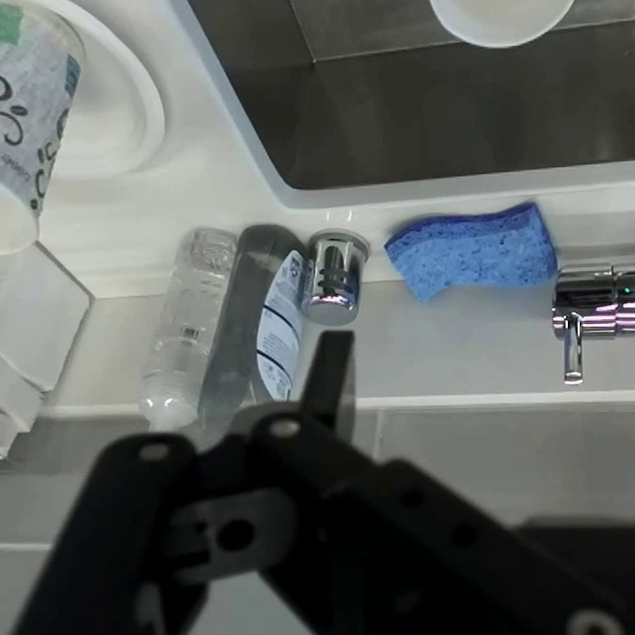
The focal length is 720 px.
Q1. If one sentence says the blue sponge is not left of centre and another says the blue sponge is not right of centre, which sentence is correct, the second or the first? Format: JSON
A1. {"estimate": "the first"}

Q2. If the blue sponge must end up exactly halfway across the photo, which way does it travel, left or right? Format: JSON
A2. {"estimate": "left"}

